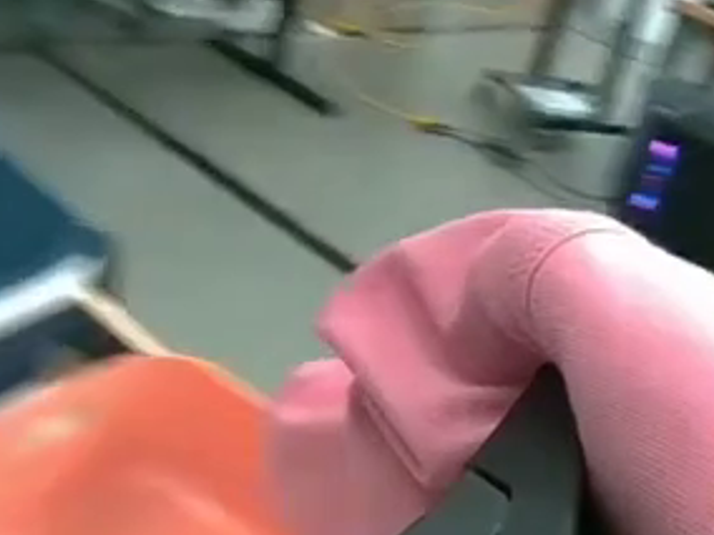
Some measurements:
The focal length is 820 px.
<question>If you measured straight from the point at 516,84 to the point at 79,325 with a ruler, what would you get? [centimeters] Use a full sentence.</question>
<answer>From the point at 516,84 to the point at 79,325 it is 337.7 cm.</answer>
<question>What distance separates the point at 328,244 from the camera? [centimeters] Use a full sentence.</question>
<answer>The distance between the lens and the point at 328,244 is 241.8 cm.</answer>
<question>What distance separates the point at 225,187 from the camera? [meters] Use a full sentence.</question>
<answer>Seen from the camera, the point at 225,187 lies at a depth of 2.581 m.</answer>
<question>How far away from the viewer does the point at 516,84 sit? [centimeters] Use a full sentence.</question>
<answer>The camera sees the point at 516,84 at a depth of 371.0 cm.</answer>
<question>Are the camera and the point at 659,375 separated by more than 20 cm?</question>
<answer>nope</answer>
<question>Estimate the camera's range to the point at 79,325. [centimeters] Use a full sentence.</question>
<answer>The range from the camera to the point at 79,325 is 58.8 cm.</answer>
